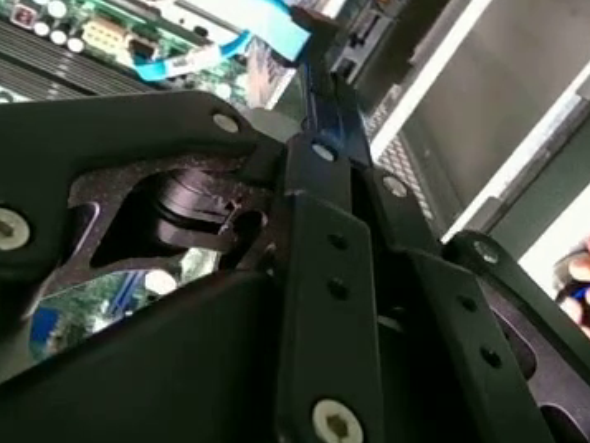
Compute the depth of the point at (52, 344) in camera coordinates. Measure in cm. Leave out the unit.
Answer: 45.2
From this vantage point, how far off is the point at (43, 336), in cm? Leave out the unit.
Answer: 45.2
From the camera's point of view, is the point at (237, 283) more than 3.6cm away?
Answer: yes
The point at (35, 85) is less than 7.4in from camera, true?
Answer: no
